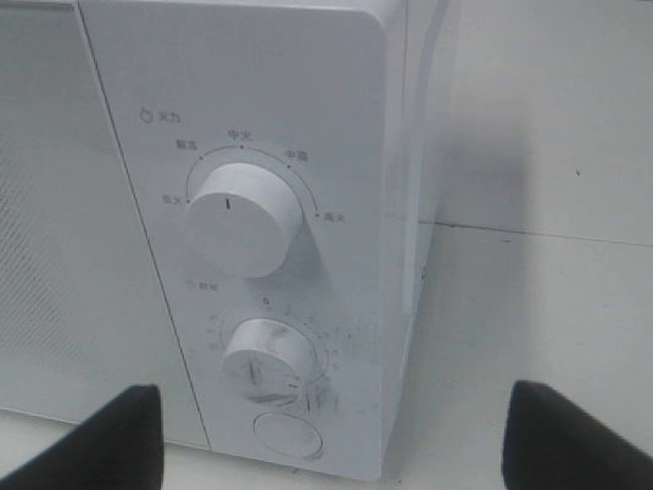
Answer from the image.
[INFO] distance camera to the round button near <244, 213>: 194 mm.
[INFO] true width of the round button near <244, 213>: 35 mm.
